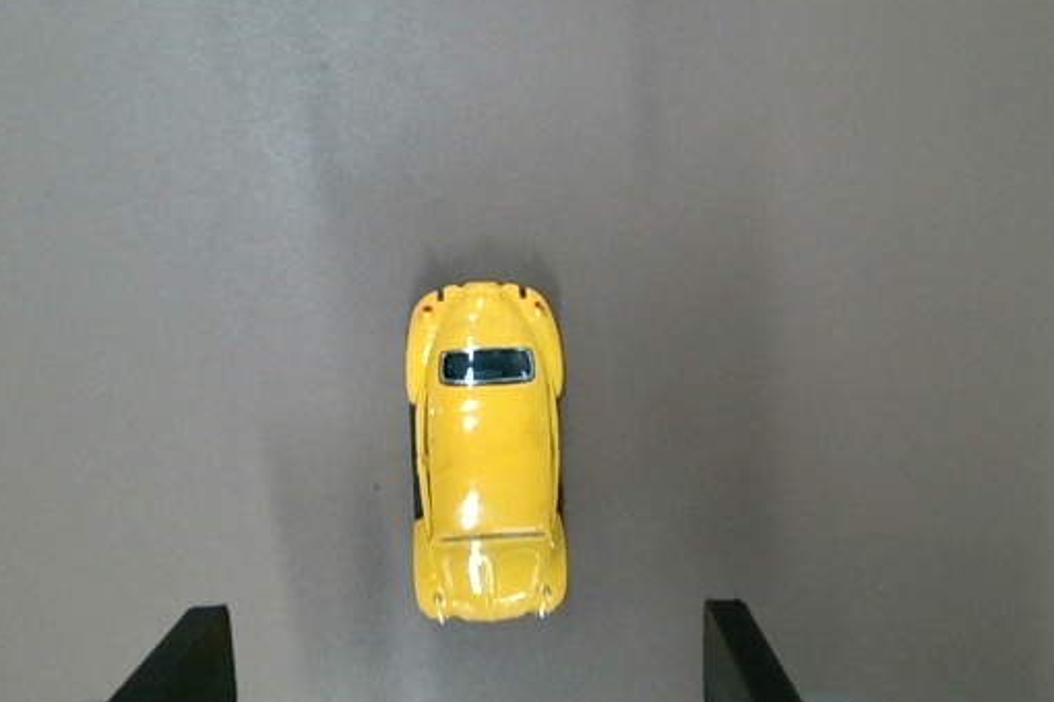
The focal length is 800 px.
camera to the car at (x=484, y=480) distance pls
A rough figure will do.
Close to 22 cm.
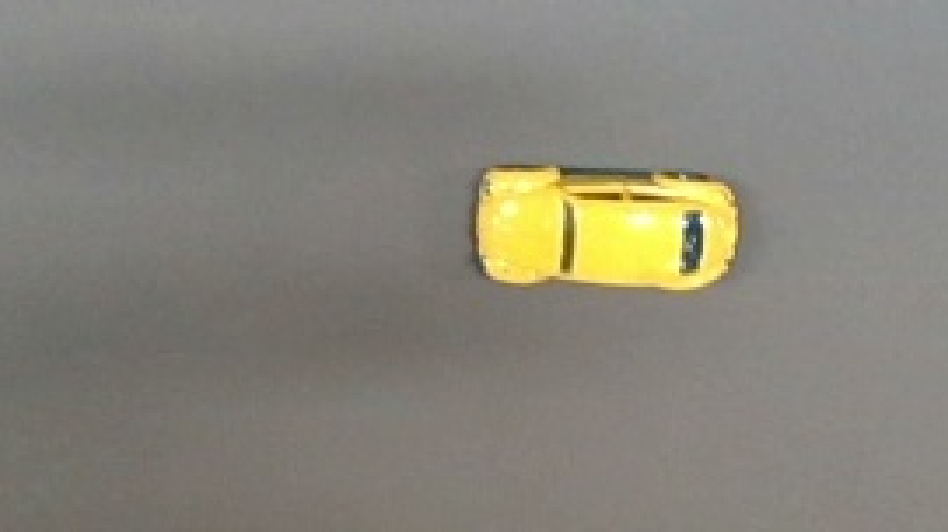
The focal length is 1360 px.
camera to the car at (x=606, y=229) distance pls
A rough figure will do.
Close to 54 cm.
